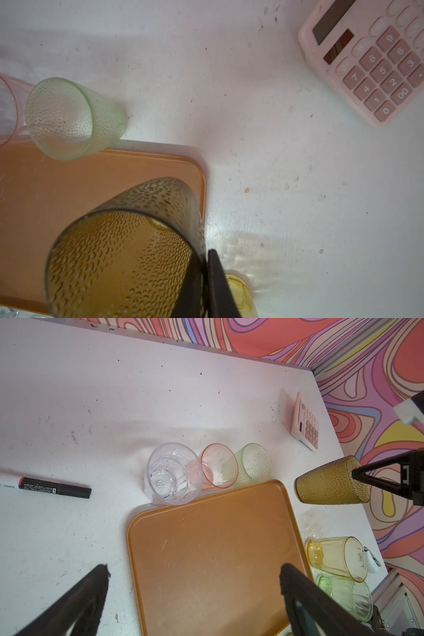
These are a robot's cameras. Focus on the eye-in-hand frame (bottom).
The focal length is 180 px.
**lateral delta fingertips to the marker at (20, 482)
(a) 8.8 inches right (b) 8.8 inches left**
b

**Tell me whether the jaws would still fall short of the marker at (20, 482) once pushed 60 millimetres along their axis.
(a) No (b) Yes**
b

